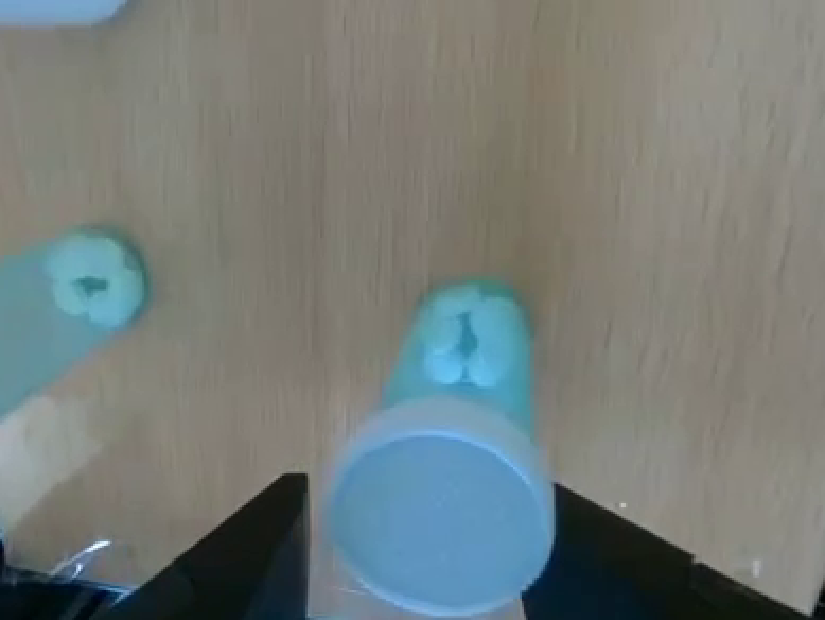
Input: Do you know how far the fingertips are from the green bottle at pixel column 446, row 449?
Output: Approx. 3 cm.
